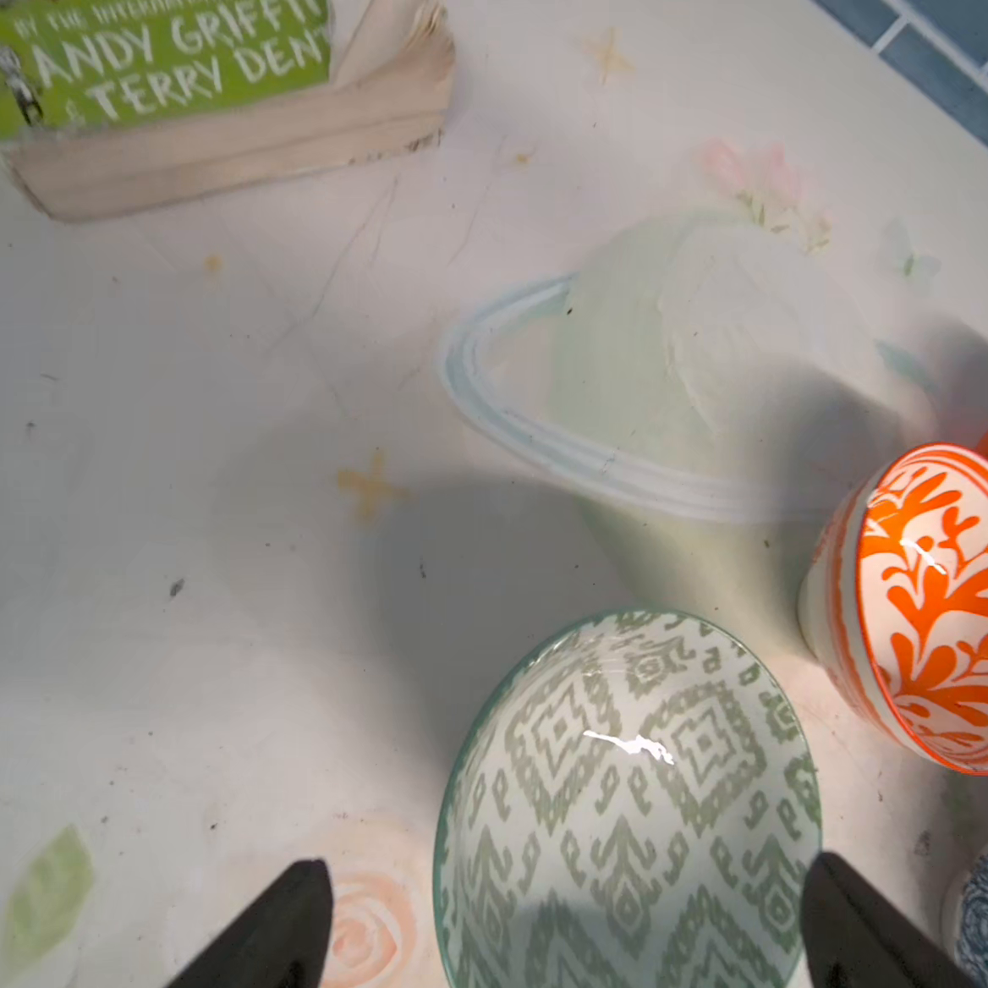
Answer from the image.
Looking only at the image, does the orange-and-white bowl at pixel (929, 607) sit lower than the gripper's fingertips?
no

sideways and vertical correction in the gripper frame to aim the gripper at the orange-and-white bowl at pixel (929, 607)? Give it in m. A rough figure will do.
right 0.16, then down 0.05

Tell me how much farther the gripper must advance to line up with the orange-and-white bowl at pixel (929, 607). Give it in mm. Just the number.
151

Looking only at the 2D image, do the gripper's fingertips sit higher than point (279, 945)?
yes

